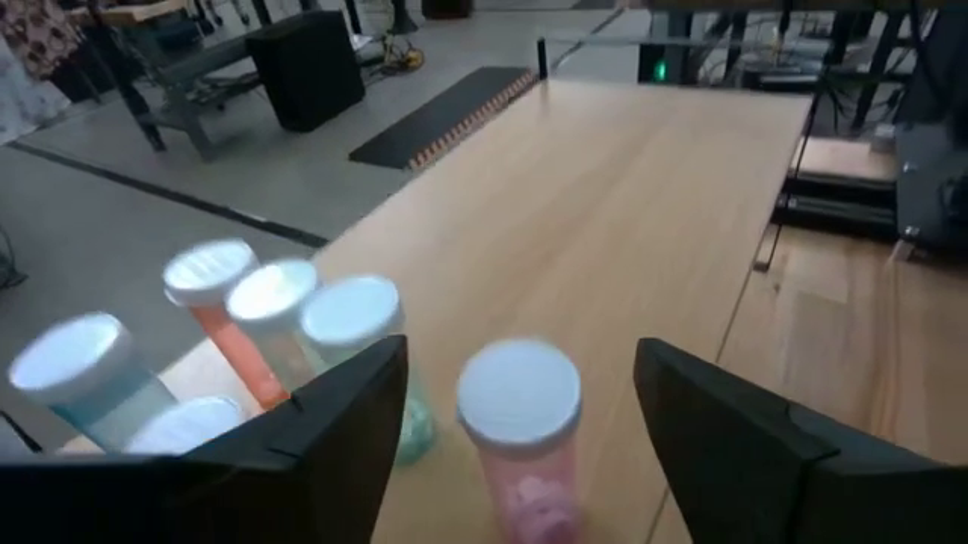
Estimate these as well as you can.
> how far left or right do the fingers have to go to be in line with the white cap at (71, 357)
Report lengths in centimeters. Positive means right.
-12.0
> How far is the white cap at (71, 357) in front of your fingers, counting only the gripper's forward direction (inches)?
0.6
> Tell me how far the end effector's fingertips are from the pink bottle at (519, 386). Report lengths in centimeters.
1.1
